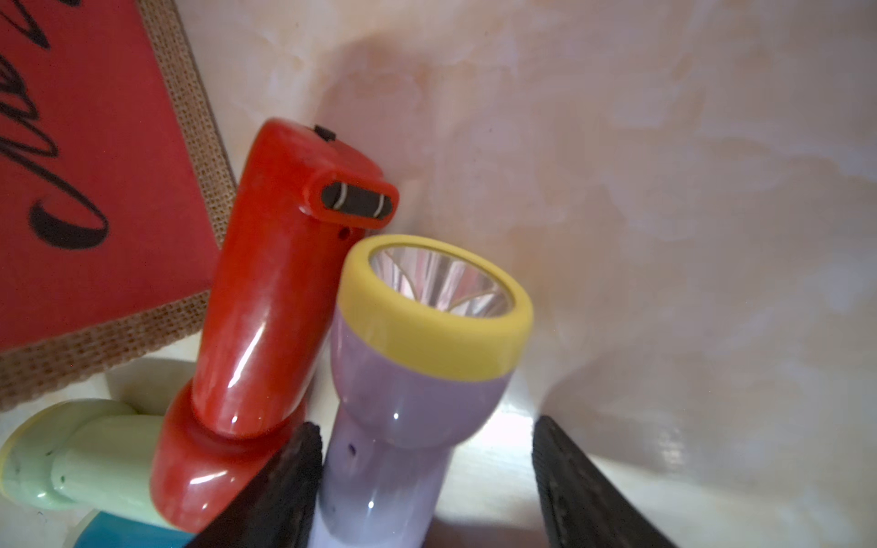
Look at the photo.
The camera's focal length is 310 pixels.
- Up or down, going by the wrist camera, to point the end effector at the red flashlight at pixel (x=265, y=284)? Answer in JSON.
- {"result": "up"}
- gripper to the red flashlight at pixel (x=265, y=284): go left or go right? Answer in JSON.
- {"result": "left"}
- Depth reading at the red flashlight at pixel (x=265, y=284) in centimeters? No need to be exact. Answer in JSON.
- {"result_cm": 8}
